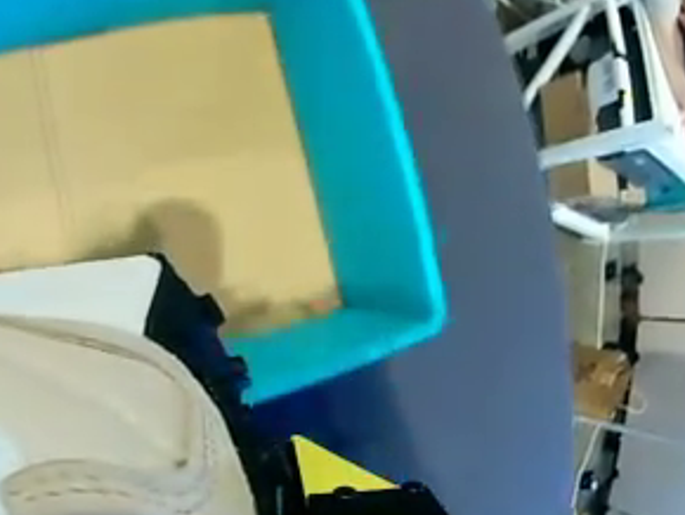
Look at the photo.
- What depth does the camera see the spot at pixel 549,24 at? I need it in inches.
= 44.8
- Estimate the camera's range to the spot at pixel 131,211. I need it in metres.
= 0.362
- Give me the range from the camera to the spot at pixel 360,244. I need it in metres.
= 0.391
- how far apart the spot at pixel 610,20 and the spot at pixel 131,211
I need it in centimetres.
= 112.4
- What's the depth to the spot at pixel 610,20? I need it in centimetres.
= 94.8
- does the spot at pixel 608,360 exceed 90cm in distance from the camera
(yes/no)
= Yes
